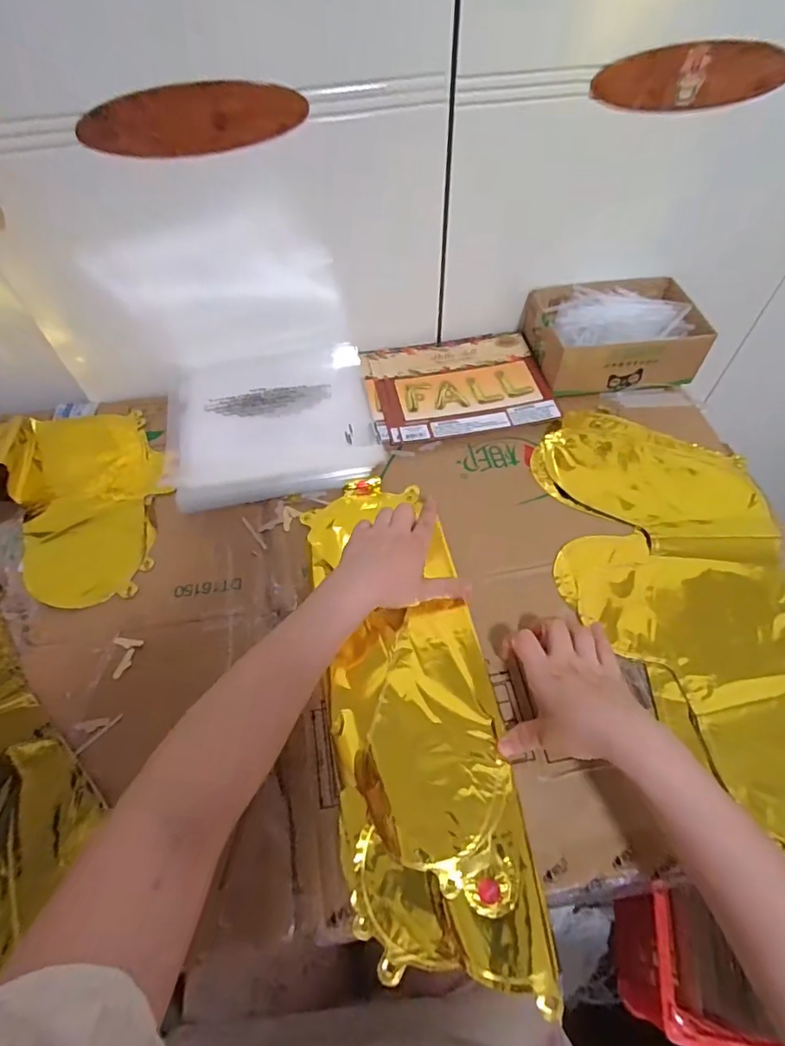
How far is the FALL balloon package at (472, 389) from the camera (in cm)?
63.3
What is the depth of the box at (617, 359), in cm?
63.2
